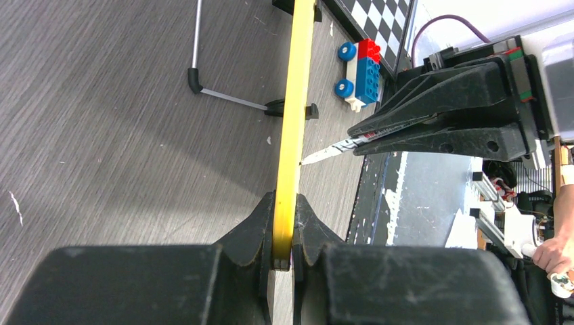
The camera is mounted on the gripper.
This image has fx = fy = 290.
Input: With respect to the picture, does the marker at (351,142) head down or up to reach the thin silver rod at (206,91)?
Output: Up.
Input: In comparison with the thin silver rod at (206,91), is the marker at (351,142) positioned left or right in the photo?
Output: Right.
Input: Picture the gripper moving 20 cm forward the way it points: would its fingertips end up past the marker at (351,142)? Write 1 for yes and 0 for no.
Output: 1
